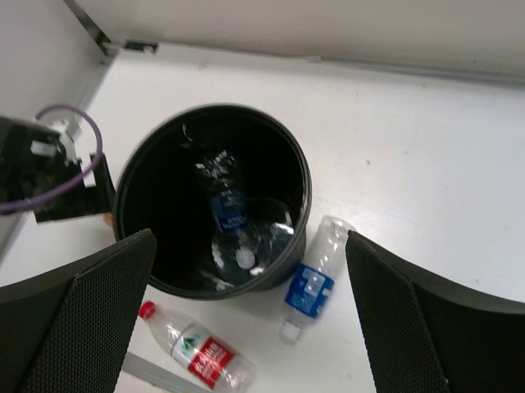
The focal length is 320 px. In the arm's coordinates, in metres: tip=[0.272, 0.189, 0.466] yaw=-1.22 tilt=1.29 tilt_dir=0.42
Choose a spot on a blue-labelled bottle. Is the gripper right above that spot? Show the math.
Blue-labelled bottle: at (310, 290)
Going straight down, the gripper lands at: (315, 305)
Offset right in the picture ~ -0.006 m
Offset up in the picture ~ 0.022 m
Picture right, in the arm's axes = (cos(yaw), sin(yaw)) = (cos(-1.22), sin(-1.22)) = (0.344, -0.939)
Picture up, in the arm's axes = (-sin(yaw), cos(yaw)) = (0.939, 0.344)
Move = offset right * picture right + offset up * picture up = -0.006 * (0.344, -0.939) + 0.022 * (0.939, 0.344) = (0.019, 0.013) m
Goal = tip + move = (0.272, 0.189) + (0.019, 0.013) = (0.291, 0.202) m
Length of the move = sqrt(0.019**2 + 0.013**2) = 0.023 m
Lined up (within 0.02 m)? 0.023 >= 0.02, so no
